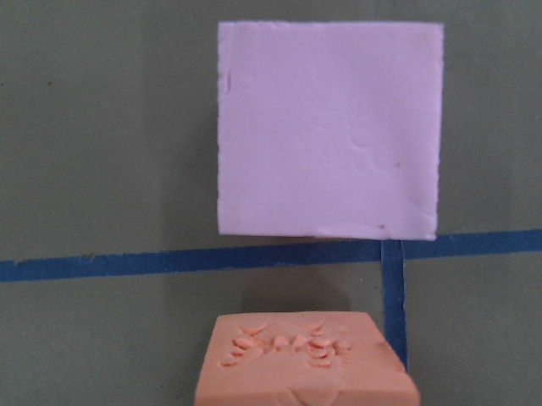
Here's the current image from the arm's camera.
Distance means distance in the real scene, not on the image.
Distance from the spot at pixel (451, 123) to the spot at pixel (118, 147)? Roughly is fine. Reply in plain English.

The straight-line distance between the spot at pixel (118, 147) and the spot at pixel (451, 123) is 14 centimetres.

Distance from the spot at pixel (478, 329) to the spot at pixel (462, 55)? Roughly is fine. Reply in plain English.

The straight-line distance between the spot at pixel (462, 55) and the spot at pixel (478, 329) is 12 centimetres.

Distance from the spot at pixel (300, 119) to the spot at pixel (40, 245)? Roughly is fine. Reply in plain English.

The straight-line distance between the spot at pixel (40, 245) and the spot at pixel (300, 119) is 13 centimetres.

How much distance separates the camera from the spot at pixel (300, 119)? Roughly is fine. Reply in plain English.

The spot at pixel (300, 119) has a depth from the camera of 11 centimetres.

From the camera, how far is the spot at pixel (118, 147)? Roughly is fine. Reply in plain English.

The z-distance from the camera to the spot at pixel (118, 147) is 17 centimetres.

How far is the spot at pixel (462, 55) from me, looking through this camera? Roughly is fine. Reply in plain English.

The image puts the spot at pixel (462, 55) at a depth of 16 centimetres.

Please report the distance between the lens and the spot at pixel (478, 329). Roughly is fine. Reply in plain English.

The image puts the spot at pixel (478, 329) at a depth of 17 centimetres.

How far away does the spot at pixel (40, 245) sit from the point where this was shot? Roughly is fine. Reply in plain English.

Measured from the camera, the spot at pixel (40, 245) is 17 centimetres away.

